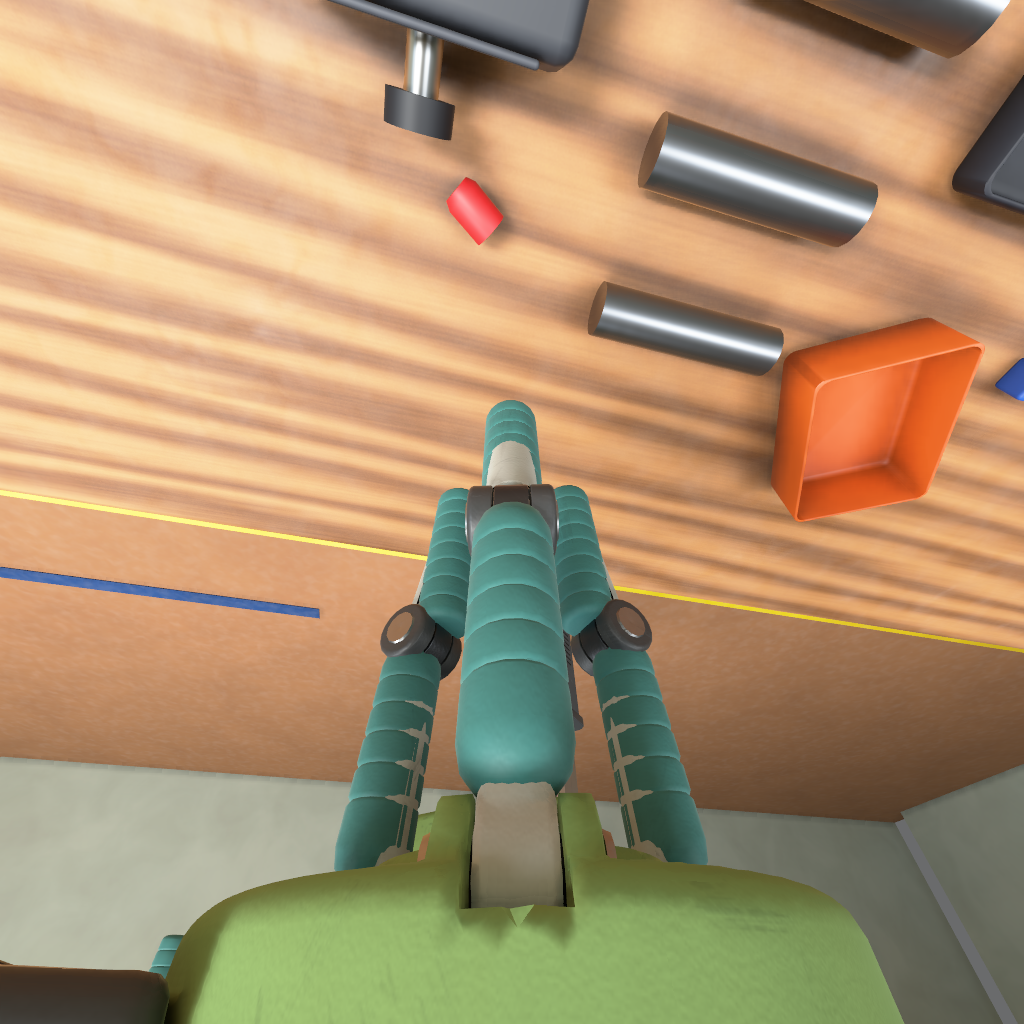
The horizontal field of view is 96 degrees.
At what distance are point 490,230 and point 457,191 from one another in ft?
0.10

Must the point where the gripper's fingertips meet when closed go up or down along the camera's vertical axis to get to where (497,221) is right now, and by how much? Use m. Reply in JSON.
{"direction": "up", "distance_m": 0.200}

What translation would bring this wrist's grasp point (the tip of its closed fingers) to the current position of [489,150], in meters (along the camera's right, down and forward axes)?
(-0.016, -0.243, 0.179)

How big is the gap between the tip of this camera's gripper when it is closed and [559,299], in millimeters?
300

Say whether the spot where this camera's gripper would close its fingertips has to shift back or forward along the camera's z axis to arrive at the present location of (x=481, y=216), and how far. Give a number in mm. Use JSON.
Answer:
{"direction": "forward", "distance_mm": 183}

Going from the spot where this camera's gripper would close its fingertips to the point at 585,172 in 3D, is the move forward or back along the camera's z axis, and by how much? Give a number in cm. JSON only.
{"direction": "forward", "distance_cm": 18.8}

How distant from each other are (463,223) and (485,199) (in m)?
0.02

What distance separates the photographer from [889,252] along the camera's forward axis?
0.35 m

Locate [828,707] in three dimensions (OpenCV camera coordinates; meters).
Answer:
(1.876, 1.159, 2.716)

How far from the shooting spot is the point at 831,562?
0.59 meters

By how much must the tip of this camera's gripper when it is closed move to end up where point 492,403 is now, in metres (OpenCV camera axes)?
(-0.019, -0.101, 0.306)

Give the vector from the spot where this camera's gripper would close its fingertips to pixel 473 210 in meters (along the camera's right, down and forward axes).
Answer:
(-0.027, -0.203, 0.180)

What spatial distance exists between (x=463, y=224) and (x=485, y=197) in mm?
22

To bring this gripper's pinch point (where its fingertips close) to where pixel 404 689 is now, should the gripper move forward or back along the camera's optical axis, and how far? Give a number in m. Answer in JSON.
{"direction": "back", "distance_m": 0.034}

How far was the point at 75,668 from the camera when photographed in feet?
7.76

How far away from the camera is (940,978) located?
3461 millimetres

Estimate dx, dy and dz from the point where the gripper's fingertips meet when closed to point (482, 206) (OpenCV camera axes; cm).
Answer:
(-2.0, -20.6, 18.1)

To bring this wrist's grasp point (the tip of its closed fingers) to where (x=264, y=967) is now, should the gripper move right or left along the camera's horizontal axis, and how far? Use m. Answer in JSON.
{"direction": "left", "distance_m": 0.019}

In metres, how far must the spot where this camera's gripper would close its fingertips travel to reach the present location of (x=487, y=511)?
0.05

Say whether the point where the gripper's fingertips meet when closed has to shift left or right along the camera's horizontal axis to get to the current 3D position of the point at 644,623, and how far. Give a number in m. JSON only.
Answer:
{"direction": "right", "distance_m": 0.032}
